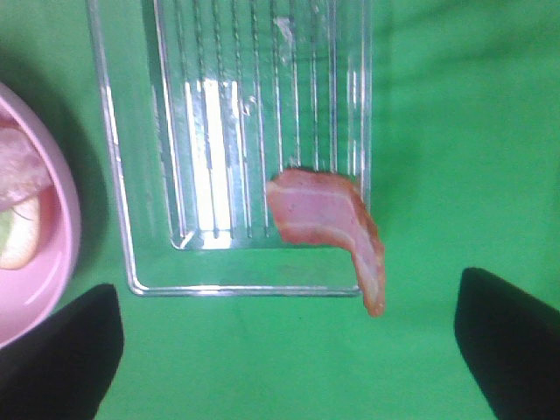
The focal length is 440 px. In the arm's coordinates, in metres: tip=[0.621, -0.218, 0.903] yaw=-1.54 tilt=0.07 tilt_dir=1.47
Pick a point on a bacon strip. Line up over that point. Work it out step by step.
Bacon strip: pixel (318, 207)
Where the gripper would land: (291, 158)
Offset right in the image ≈ 0.017 m
Offset up in the image ≈ -0.029 m
Image right, in the arm's axes = (cos(yaw), sin(yaw)) = (cos(-1.54), sin(-1.54)) = (0.031, -1.000)
Image up, in the arm's axes = (-sin(yaw), cos(yaw)) = (1.000, 0.031)
Move = offset right · image right + offset up · image up = 0.017 · (0.031, -1.000) + (-0.029) · (1.000, 0.031) = (-0.028, -0.018) m
Goal = tip + move = (0.621, -0.218) + (-0.028, -0.018) = (0.593, -0.236) m
Distance to move = √((-0.028)² + (-0.018)²) = 0.033 m
Lined up before the move (within 0.02 m)? 0.033 ≥ 0.02, so no
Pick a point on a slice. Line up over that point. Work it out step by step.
Slice: pixel (20, 220)
Where the gripper would land: (291, 158)
Offset right in the image ≈ -0.161 m
Offset up in the image ≈ -0.039 m
Image right, in the arm's axes = (cos(yaw), sin(yaw)) = (cos(-1.54), sin(-1.54)) = (0.031, -1.000)
Image up, in the arm's axes = (-sin(yaw), cos(yaw)) = (1.000, 0.031)
Move = offset right · image right + offset up · image up = -0.161 · (0.031, -1.000) + (-0.039) · (1.000, 0.031) = (-0.044, 0.160) m
Goal = tip + move = (0.621, -0.218) + (-0.044, 0.160) = (0.577, -0.058) m
Distance to move = √((-0.044)² + 0.160²) = 0.166 m
Lined up before the move (within 0.02 m)? 0.166 ≥ 0.02, so no
